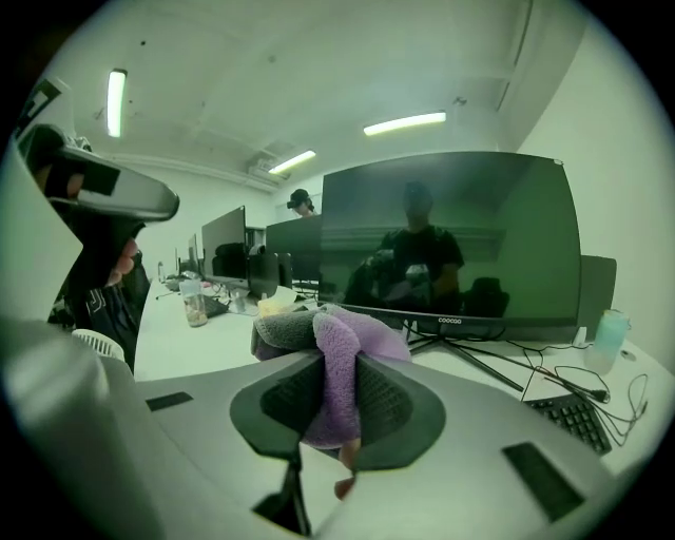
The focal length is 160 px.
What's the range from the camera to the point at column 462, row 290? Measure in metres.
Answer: Around 0.261 metres.
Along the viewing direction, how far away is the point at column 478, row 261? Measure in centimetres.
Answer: Around 24.8 centimetres.
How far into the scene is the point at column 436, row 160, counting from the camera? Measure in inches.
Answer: Around 10.9 inches.
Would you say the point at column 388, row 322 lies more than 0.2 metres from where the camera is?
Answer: Yes.
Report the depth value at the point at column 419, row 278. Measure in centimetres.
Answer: Around 29.9 centimetres.
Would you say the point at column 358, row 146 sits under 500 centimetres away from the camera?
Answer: Yes.
